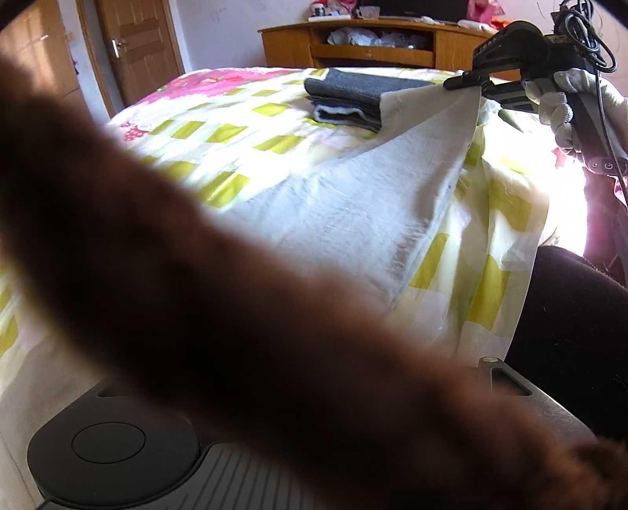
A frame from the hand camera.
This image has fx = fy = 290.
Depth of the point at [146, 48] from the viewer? 1.76m
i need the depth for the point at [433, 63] 0.89m
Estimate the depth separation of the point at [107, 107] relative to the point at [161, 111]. 1.23m
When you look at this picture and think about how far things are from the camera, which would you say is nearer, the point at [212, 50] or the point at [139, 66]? the point at [139, 66]
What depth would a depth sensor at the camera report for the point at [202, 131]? 0.44m
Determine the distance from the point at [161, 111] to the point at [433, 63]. 1.01m
